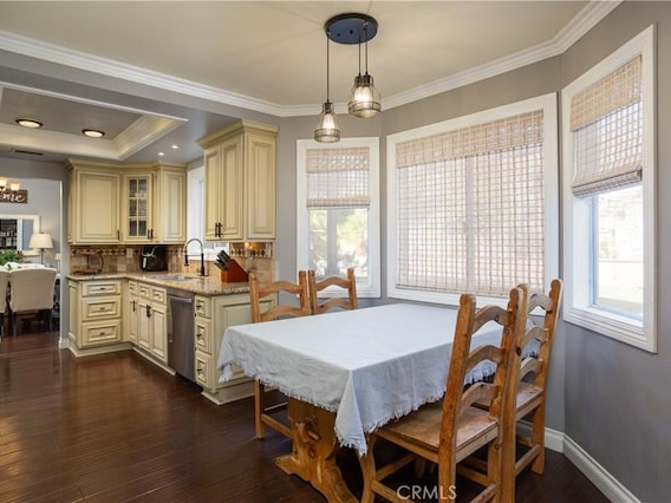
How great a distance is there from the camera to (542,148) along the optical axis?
2.57 metres

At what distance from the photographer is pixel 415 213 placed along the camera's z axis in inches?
129

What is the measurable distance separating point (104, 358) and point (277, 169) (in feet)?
9.81

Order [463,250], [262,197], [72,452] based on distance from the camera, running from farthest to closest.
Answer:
[262,197]
[463,250]
[72,452]

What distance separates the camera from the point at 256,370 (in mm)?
2006

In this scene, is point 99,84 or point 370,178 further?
point 370,178

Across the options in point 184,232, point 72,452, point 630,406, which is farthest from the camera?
point 184,232

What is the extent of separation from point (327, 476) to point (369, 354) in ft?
2.34

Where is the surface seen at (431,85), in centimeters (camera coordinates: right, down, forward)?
(74, -128, 310)

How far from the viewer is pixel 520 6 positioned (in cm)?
212

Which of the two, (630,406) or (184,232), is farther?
(184,232)

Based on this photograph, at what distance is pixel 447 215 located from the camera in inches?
121

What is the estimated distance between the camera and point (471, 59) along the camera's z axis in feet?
8.90

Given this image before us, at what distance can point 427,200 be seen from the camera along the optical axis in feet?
10.5

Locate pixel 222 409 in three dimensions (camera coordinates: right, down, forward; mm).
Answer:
(-869, 1212, 3064)

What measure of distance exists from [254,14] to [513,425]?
2.42m

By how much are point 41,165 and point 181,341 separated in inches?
124

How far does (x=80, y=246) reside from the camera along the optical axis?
5.15 m

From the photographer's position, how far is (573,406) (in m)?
2.37

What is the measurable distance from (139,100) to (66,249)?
10.3ft

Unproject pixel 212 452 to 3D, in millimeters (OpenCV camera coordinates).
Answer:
(-744, 1211, 2397)

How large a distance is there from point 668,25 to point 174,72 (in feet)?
9.19

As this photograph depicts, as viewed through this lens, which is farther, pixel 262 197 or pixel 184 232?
pixel 184 232
